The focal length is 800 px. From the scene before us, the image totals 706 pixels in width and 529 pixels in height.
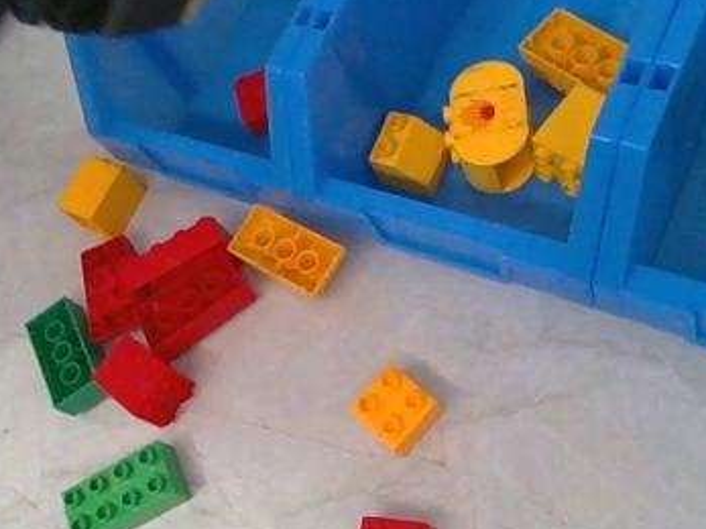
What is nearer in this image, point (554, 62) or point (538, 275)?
point (538, 275)

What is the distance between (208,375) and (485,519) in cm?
17.0

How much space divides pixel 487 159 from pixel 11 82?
0.395 metres

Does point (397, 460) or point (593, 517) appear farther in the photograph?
point (397, 460)

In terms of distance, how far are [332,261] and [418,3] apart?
0.149 meters

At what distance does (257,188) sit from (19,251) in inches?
8.03

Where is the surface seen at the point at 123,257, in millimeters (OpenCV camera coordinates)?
(-139, -4, 475)

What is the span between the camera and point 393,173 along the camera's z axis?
0.437 m

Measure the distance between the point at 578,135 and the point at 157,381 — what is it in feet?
0.816

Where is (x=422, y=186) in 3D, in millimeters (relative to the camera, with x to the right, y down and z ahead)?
(37, -42, 438)

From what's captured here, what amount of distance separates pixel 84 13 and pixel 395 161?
0.576 ft

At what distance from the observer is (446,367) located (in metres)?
0.407

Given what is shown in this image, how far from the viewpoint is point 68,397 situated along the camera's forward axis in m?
0.441

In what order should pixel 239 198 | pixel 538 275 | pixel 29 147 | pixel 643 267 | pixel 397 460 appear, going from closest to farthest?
pixel 643 267
pixel 538 275
pixel 397 460
pixel 239 198
pixel 29 147

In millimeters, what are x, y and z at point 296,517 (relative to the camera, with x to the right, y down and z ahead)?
(-29, 127, 398)

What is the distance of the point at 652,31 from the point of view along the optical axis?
12.68 inches

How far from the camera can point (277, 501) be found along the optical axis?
1.325 ft

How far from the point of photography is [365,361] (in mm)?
422

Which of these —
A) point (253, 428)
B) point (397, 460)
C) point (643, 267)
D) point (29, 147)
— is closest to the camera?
point (643, 267)

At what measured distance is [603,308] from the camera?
0.376 meters

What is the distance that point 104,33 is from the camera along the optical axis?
13.24 inches

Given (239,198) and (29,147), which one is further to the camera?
(29,147)

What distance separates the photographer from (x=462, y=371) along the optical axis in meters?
0.404
